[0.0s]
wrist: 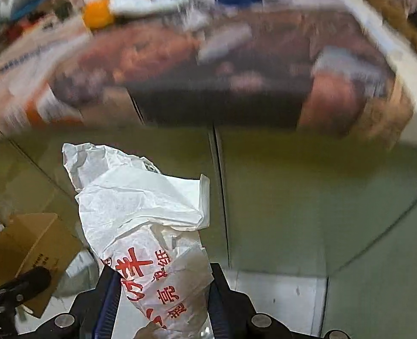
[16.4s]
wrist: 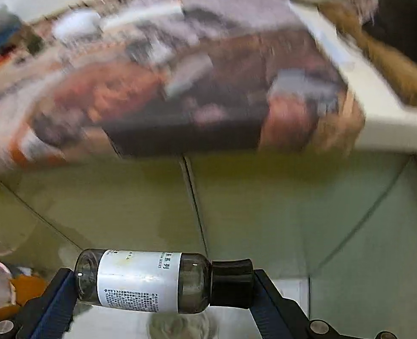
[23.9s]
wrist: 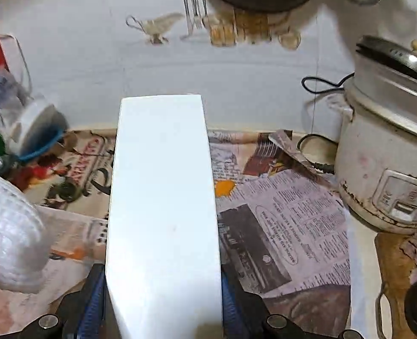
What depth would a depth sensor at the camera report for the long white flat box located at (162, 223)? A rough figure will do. Approx. 11 centimeters.
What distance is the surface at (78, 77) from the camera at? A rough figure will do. Approx. 60 centimeters.
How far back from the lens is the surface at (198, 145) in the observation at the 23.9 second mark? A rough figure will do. Approx. 14 centimeters.
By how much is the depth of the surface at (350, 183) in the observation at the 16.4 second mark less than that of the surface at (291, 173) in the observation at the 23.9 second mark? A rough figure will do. 17 centimeters.
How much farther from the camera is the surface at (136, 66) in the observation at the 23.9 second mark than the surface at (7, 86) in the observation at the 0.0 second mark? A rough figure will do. 26 centimeters.
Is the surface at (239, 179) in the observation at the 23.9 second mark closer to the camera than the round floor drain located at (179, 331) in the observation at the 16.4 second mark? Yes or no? Yes.
